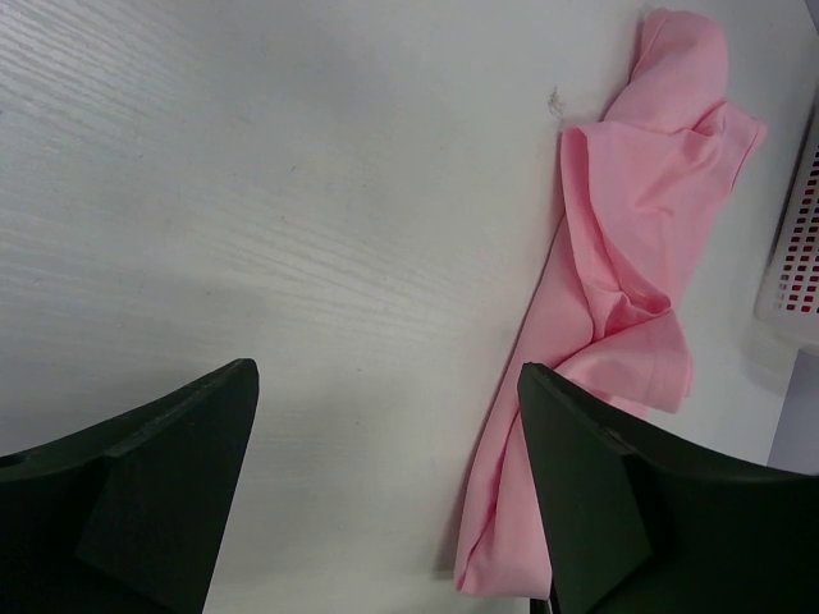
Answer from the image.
> Would you need to slide right to line up with the pink cloth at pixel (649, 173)? Yes or no?
yes
> Is the gripper going to be short of the pink cloth even after moving 10 cm in the direction it points? Yes or no?
yes
